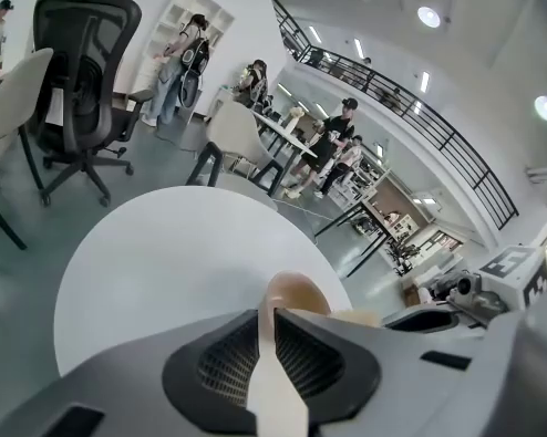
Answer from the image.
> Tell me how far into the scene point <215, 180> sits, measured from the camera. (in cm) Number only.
62.6
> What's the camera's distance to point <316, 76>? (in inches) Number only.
158.7
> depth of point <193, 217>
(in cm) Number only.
25.4
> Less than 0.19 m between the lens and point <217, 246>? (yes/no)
no
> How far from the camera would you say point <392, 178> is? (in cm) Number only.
401.9
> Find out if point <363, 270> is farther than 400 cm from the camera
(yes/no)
no
